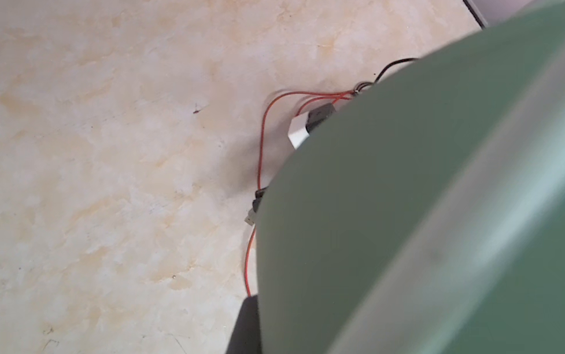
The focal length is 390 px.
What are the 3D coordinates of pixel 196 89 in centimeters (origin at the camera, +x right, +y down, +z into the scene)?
(-12.8, -12.5, 56.4)

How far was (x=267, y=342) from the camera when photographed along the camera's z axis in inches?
3.05

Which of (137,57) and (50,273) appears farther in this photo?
(137,57)

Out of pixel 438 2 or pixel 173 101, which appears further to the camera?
pixel 438 2

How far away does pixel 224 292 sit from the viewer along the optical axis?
0.521 meters

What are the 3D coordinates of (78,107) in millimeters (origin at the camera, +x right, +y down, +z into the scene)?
(-280, -91, 518)

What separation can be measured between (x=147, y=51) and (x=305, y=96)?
0.252 m

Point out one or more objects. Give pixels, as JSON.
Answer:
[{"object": "orange-red cord", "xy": [260, 152]}]

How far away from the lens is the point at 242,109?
0.575 metres

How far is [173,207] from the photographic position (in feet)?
1.722

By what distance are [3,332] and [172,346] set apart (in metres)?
0.184

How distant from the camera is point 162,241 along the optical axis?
0.514m

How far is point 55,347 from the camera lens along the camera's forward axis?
18.40 inches

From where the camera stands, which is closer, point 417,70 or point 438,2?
point 417,70

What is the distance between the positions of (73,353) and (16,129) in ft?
0.864

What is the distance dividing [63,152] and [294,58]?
0.359 metres

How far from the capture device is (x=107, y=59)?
54.0cm

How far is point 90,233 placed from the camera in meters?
0.495
